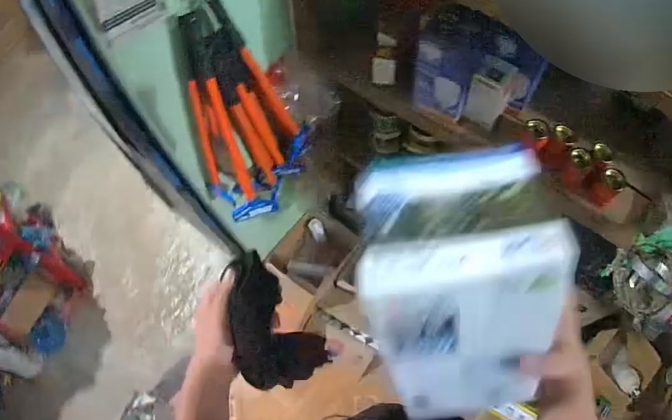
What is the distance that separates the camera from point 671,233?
484 millimetres

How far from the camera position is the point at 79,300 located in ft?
5.22

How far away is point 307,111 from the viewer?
0.98 metres

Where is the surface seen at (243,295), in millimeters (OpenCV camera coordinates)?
(-100, 94, 409)

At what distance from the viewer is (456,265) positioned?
0.685ft

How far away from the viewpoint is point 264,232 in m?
1.15

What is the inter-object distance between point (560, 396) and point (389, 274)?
0.874ft

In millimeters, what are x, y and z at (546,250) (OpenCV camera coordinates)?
(118, 26, 198)

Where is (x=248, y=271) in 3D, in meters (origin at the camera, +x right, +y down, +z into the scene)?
(-0.095, 0.068, 0.415)

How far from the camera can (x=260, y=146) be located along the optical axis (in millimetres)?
872

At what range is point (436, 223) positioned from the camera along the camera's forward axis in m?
0.23

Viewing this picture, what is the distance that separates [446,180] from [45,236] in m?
2.08

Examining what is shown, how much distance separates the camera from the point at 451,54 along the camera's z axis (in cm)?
64.9

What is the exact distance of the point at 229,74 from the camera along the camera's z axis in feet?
2.17
